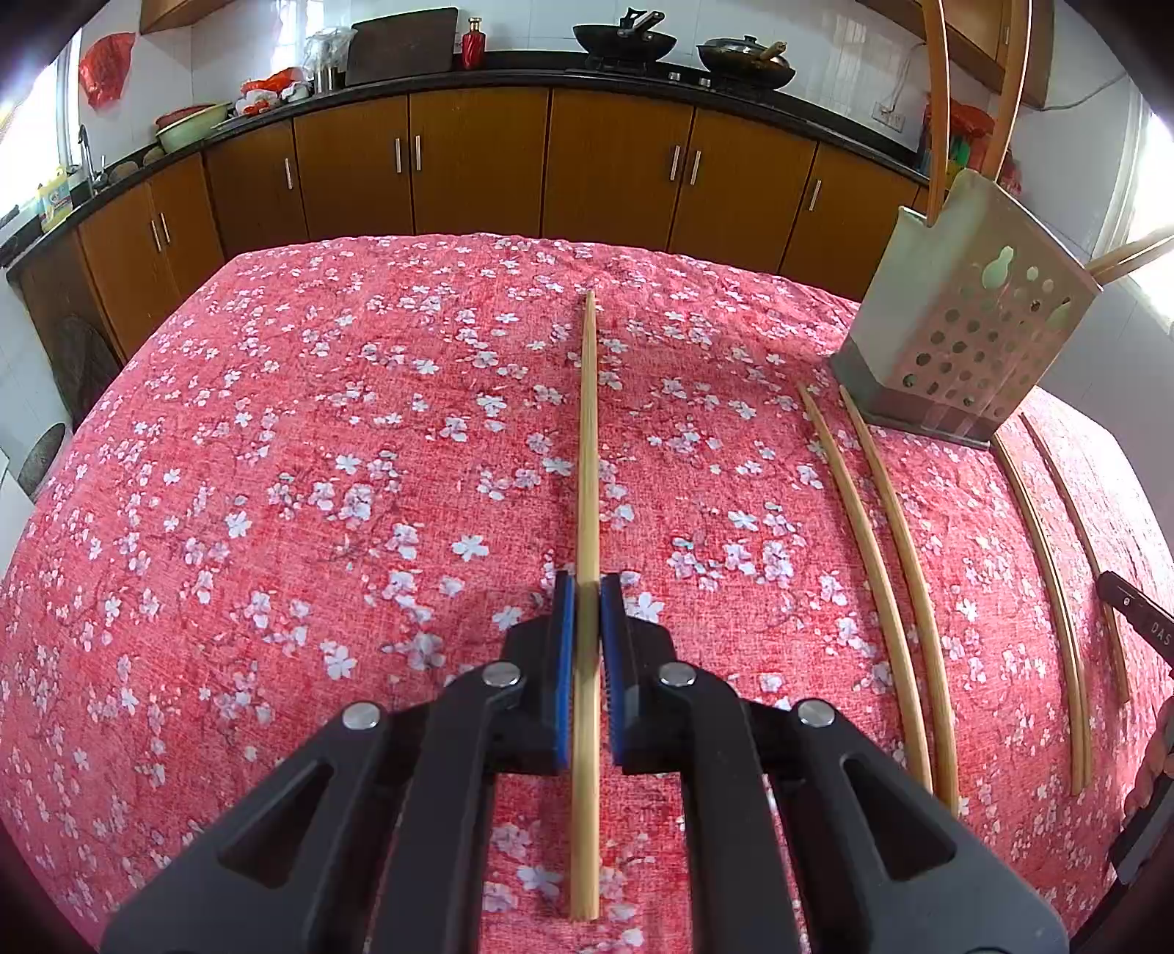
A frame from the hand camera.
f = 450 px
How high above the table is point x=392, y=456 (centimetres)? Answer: 0.0
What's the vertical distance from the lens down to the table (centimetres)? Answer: 12.3
